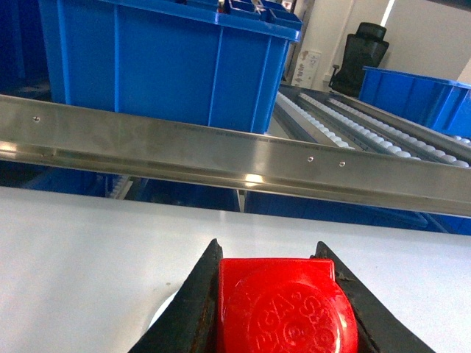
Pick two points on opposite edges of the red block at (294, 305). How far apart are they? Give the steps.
Physical size ≈ 3.1 cm
Opposite edges: (218, 305), (350, 305)
Size in pixels = 350 - 218 = 132 px
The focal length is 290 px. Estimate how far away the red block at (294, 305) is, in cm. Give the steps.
Depth = focal length · physical size / size in pixels = 290 · 3.1 / 132 = 6.8 cm
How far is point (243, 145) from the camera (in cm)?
45.2
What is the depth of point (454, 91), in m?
0.92
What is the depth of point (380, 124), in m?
0.93
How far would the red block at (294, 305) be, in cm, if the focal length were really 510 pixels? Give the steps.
Depth = focal length · physical size / size in pixels = 510 · 3.1 / 132 = 12.0 cm
